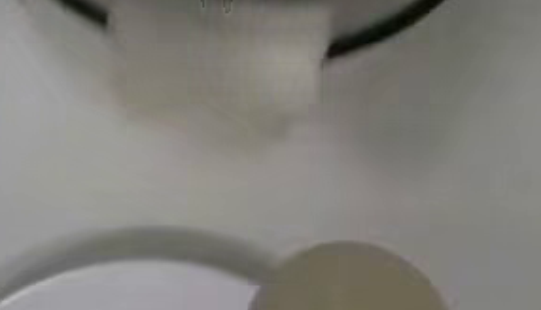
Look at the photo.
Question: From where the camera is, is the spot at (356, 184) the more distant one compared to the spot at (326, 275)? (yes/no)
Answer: Yes

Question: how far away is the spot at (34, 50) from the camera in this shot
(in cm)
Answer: About 45.4 cm

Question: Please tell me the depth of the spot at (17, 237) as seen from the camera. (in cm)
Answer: About 42.1 cm

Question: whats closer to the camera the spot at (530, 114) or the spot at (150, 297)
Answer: The spot at (150, 297)

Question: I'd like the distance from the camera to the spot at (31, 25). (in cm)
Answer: About 45.8 cm

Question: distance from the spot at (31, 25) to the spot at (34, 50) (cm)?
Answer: About 1.8 cm

